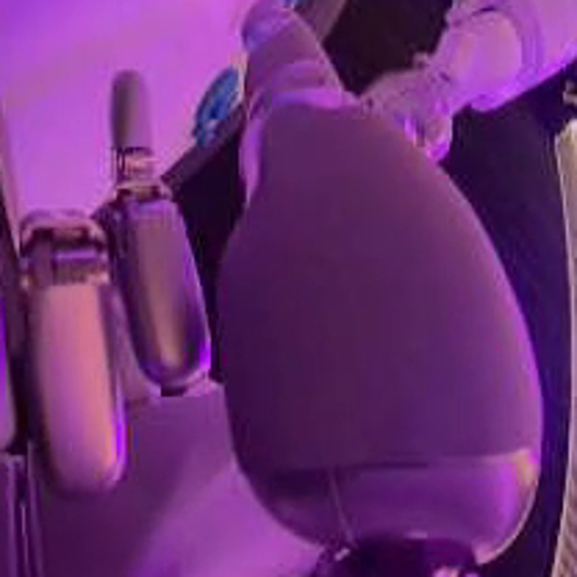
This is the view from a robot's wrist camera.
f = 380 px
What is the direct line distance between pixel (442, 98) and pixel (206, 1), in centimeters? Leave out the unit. 28.2
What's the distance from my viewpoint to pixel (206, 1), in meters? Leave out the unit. 0.212
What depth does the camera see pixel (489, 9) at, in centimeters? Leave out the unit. 36.3
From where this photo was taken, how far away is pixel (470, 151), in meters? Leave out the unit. 1.849
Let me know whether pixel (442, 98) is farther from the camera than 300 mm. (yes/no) yes
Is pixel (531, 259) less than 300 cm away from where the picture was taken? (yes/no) yes
